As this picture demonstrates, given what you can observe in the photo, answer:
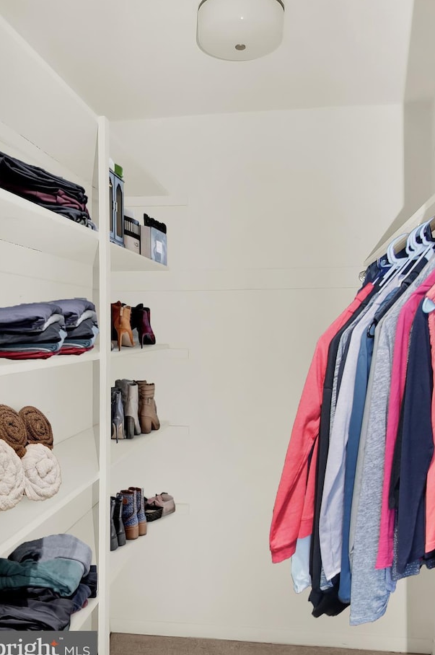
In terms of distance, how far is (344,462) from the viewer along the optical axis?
1480mm

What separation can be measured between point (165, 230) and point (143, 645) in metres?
1.88

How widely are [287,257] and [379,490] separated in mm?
1572

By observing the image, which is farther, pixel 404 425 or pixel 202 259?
pixel 202 259

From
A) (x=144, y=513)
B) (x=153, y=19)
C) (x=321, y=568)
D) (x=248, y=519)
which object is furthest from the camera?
(x=248, y=519)

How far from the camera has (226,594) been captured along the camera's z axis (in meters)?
2.73

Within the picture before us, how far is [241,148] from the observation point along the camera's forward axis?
2.79 m

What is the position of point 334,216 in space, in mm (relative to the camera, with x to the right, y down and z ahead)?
(543, -515, 2719)

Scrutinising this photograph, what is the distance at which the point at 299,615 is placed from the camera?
106 inches

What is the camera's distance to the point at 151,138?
285 cm

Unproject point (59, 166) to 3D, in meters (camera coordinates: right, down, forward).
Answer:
(-0.57, -0.58, 2.12)

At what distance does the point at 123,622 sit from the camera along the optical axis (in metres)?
2.78

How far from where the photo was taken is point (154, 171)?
2.84 metres

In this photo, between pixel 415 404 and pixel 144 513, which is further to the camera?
pixel 144 513

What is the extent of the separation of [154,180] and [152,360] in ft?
2.83

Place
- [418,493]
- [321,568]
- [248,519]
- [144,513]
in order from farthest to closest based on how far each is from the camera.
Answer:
1. [248,519]
2. [144,513]
3. [321,568]
4. [418,493]

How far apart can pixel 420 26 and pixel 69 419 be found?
1.87 metres

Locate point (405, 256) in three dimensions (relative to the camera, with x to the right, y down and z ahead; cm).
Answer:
(55, -21, 171)

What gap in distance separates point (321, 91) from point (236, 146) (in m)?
0.47

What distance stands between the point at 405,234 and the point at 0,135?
1200mm

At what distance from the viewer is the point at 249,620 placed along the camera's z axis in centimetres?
271

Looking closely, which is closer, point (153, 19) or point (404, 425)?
point (404, 425)

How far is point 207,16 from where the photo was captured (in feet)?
5.78
